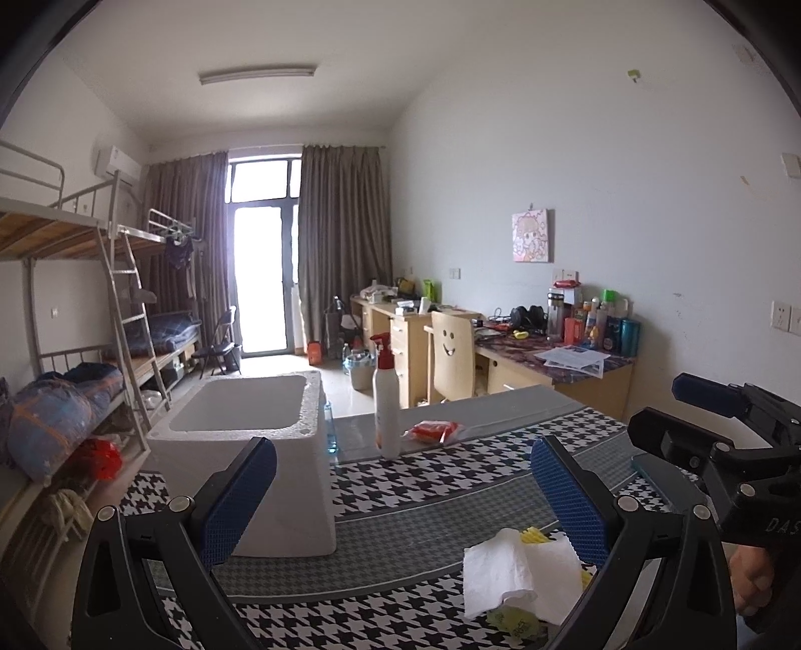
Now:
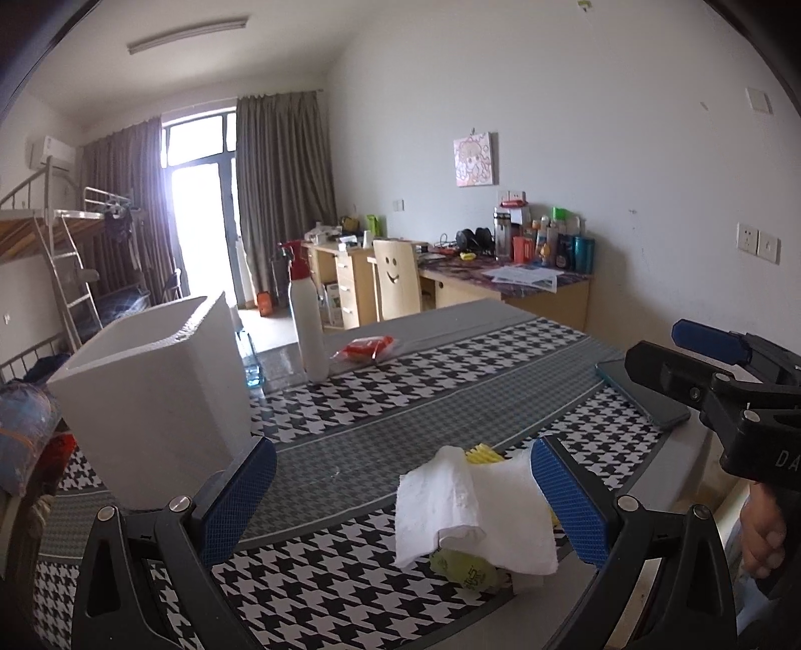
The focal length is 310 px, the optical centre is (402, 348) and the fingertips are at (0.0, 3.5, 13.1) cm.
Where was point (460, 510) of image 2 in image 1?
[520, 579]
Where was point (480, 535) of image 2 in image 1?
[533, 597]
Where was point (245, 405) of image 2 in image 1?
[328, 475]
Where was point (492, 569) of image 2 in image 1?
[537, 621]
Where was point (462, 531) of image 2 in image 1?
[521, 593]
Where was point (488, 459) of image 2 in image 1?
[537, 540]
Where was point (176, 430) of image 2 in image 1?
[284, 502]
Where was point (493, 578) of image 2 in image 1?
[535, 628]
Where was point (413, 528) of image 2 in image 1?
[479, 590]
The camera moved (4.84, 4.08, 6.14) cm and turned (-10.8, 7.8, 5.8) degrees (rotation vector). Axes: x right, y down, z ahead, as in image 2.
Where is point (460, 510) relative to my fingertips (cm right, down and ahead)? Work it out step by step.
Match in image 1: (520, 579)
Lens distortion: too large to triangulate
Depth by eye ≈ 16.4 cm
Right of the camera ≈ 3.4 cm
Down from the camera ≈ 9.7 cm
From the fingertips = (right, down, depth) − fingertips = (3.4, 9.7, 16.4) − (0.0, 3.5, 13.1) = (3.4, 6.2, 3.3) cm
Is that point where the fingertips would close? no
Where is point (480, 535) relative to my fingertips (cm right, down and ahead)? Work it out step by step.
Match in image 1: (533, 597)
Lens distortion: too large to triangulate
Depth by eye ≈ 14.9 cm
Right of the camera ≈ 4.4 cm
Down from the camera ≈ 10.7 cm
From the fingertips = (right, down, depth) − fingertips = (4.4, 10.7, 14.9) − (0.0, 3.5, 13.1) = (4.4, 7.2, 1.8) cm
Is that point where the fingertips would close? no
